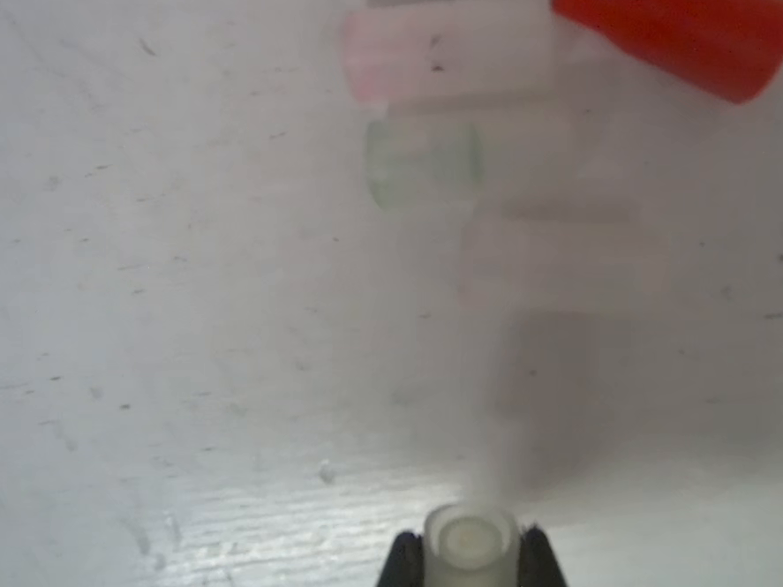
<question>Which has fewer pixel columns between it and the image's right edge: the red cap at [711, 27] or the short translucent whitish cap at [564, 252]?</question>
<answer>The red cap</answer>
<question>If the red cap at [711, 27] rolls and bumps the short translucent whitish cap at [564, 252], does the short translucent whitish cap at [564, 252] get pushed right or left as the camera sees it?</question>
<answer>Left</answer>
<question>Compared with the short translucent whitish cap at [564, 252], does the red cap at [711, 27] have more room between it and the photo's top edge?</question>
<answer>No</answer>
